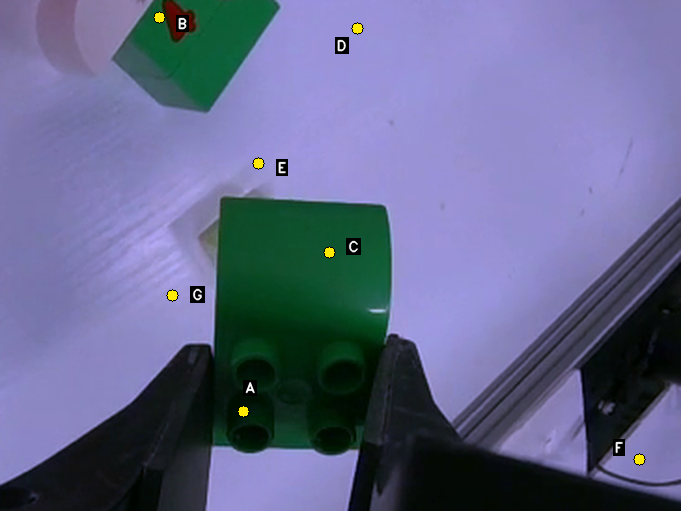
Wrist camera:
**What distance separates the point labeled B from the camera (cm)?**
23.1

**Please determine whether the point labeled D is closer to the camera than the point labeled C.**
no

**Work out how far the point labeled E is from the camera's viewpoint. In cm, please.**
30.8

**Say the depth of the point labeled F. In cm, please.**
64.9

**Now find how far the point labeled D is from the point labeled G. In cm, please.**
14.2

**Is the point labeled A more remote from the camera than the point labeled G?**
no

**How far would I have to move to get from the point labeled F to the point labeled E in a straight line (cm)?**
49.8

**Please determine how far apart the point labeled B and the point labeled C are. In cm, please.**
13.4

